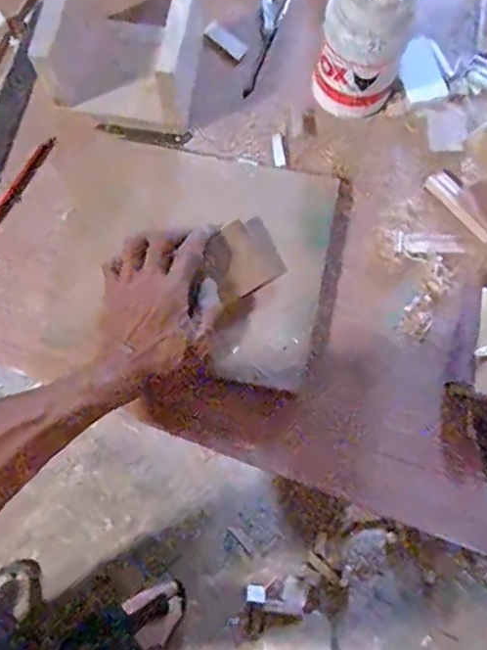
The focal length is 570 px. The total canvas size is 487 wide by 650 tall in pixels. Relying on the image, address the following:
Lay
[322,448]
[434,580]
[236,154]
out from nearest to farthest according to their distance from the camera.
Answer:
[322,448], [236,154], [434,580]

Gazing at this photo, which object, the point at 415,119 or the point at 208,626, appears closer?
the point at 415,119

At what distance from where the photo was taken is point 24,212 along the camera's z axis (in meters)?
0.543

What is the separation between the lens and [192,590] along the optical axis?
115.1 centimetres

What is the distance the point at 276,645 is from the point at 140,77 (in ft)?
3.550

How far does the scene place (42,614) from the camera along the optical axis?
3.662 ft

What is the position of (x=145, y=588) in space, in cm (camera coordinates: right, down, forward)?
(-19.1, 51.3, 112.7)

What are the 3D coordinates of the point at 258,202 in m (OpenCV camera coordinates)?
(0.015, -0.118, 0.537)

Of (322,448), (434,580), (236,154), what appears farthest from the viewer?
(434,580)

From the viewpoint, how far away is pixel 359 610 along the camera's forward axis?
3.744 ft

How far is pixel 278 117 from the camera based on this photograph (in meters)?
0.576

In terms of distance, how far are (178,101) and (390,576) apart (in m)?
0.994

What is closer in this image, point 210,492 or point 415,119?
point 415,119

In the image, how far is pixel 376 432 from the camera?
0.500m

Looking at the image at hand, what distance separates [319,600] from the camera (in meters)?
1.160

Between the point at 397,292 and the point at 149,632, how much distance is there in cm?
91.5

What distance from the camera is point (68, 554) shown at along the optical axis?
116.7 centimetres

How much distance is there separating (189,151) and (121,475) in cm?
84.2

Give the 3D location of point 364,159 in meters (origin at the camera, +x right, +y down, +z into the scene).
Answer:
(0.121, -0.166, 0.558)

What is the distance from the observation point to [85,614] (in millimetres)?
1110

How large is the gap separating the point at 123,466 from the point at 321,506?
42.2 cm

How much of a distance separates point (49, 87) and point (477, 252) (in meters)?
0.452

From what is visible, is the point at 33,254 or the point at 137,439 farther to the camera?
the point at 137,439
